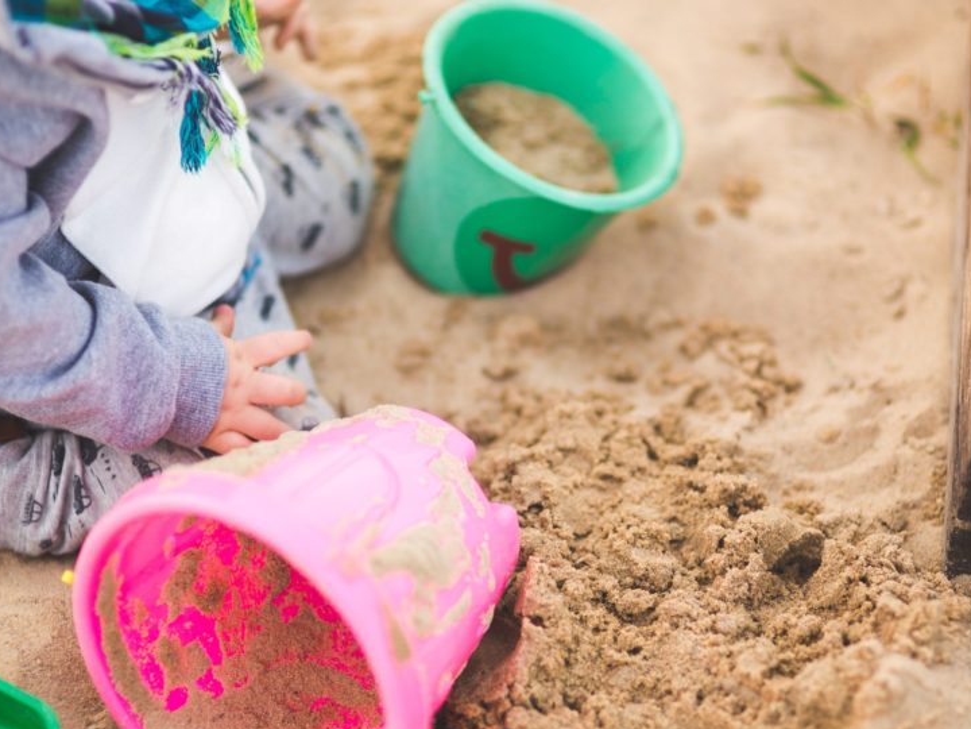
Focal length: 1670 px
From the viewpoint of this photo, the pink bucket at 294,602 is 27.3 inches away.
